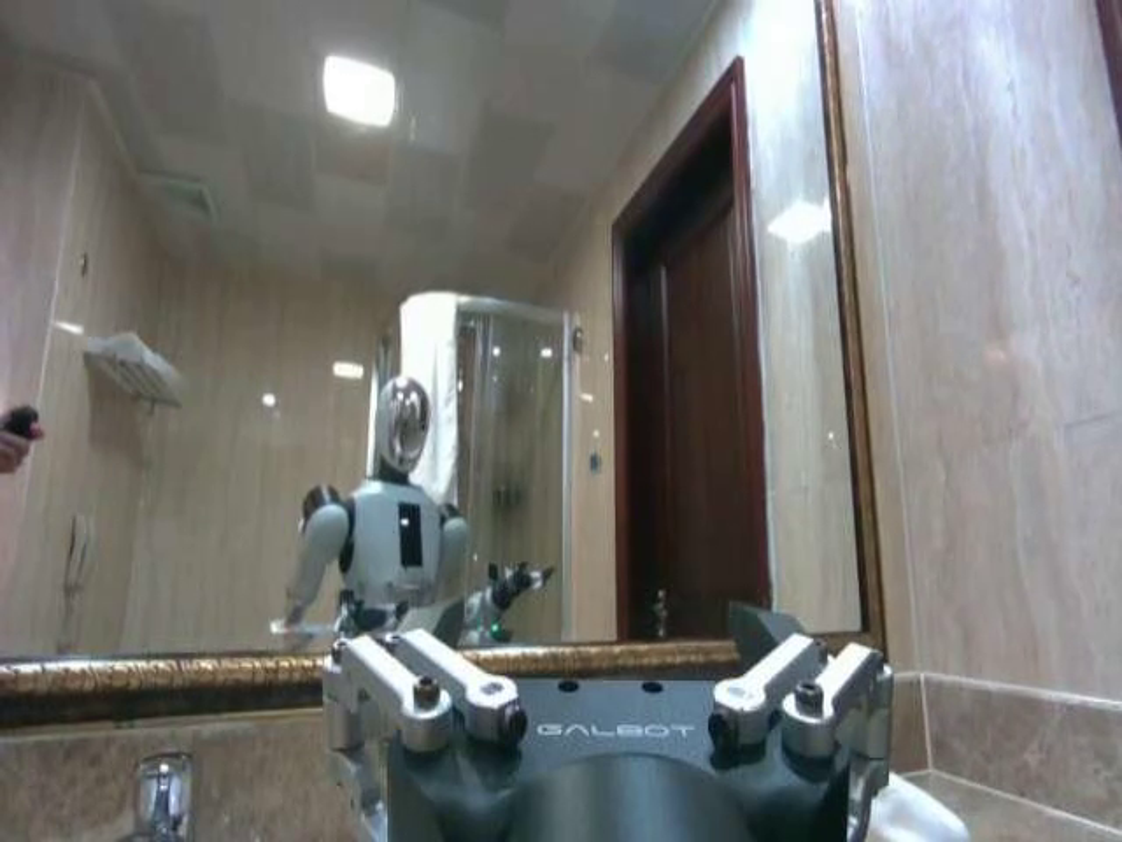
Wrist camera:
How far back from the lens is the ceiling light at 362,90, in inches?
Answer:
~33.8 inches
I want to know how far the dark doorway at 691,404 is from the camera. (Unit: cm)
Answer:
~166.3 centimetres
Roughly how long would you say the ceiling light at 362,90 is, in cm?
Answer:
~11.2 centimetres
